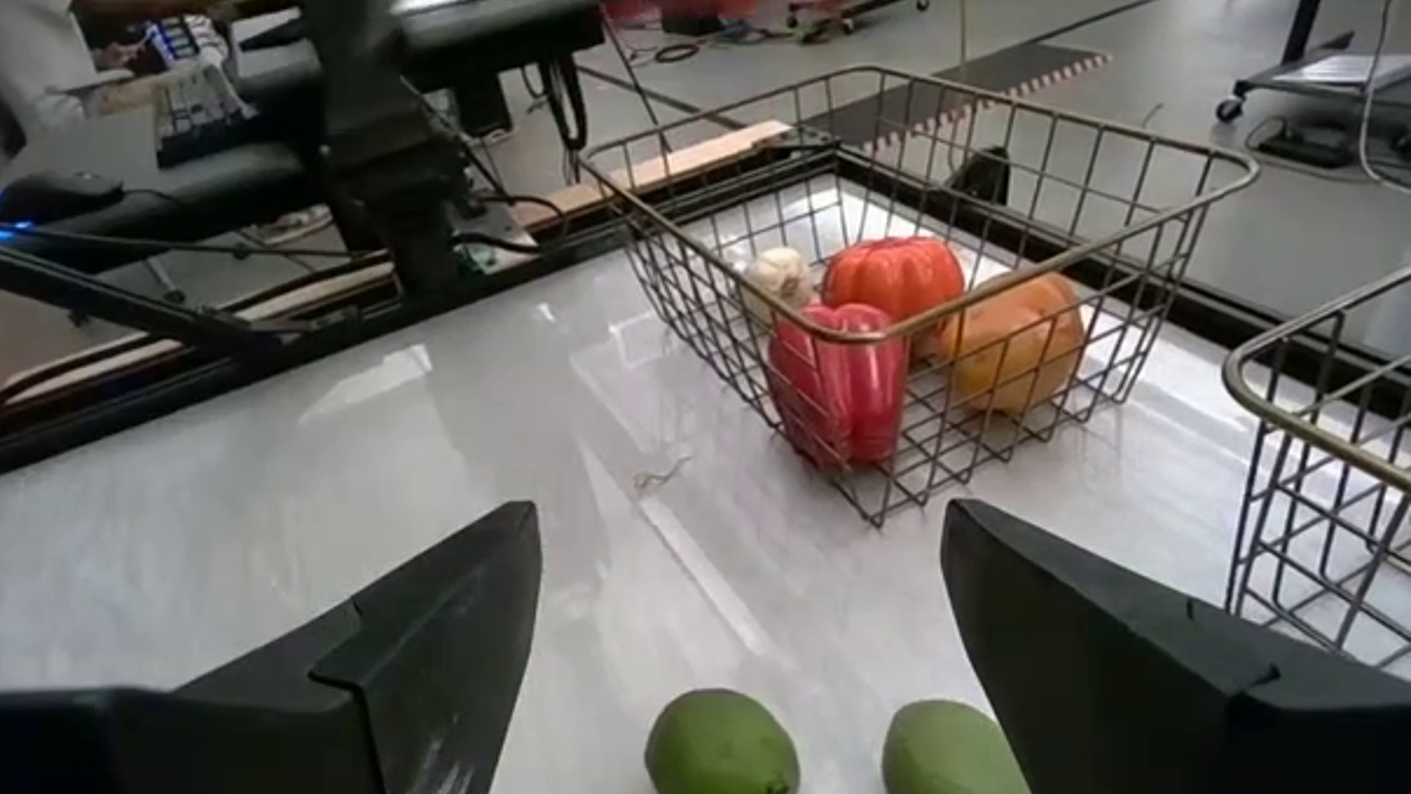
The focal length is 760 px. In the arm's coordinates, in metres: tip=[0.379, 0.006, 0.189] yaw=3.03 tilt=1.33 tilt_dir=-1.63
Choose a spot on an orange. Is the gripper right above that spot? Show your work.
Orange: pixel (1014, 340)
Spot straight below the gripper: below the image
Offset right in the image: about 0.132 m
Offset up in the image: about 0.240 m
Image right, in the arm's axes = (cos(yaw), sin(yaw)) = (cos(3.03), sin(3.03)) = (-0.994, 0.111)
Image up, in the arm's axes = (-sin(yaw), cos(yaw)) = (-0.111, -0.994)
Move = offset right * image right + offset up * image up = 0.132 * (-0.994, 0.111) + 0.240 * (-0.111, -0.994) = (-0.158, -0.224) m
Target = tip + move = (0.379, 0.006) + (-0.158, -0.224) = (0.221, -0.218) m
Distance to move = sqrt((-0.158)^2 + (-0.224)^2) = 0.274 m
Lined up (within 0.02 m)? 0.274 >= 0.02, so no
